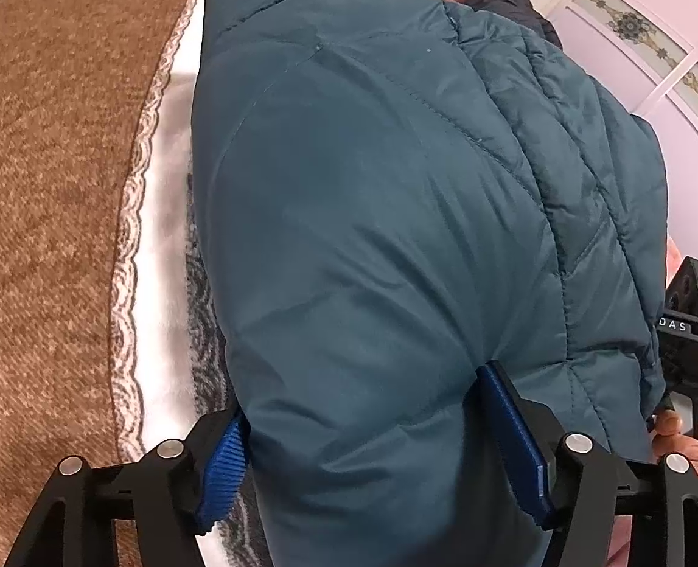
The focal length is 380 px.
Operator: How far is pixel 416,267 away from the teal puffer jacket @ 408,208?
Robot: approx. 1.7 centimetres
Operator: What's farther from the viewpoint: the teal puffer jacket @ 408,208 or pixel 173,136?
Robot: pixel 173,136
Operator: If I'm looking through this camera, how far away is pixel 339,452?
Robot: approx. 8.7 centimetres
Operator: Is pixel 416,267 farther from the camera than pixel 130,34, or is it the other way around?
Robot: pixel 130,34
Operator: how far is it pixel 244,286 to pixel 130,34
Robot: approx. 30.9 centimetres
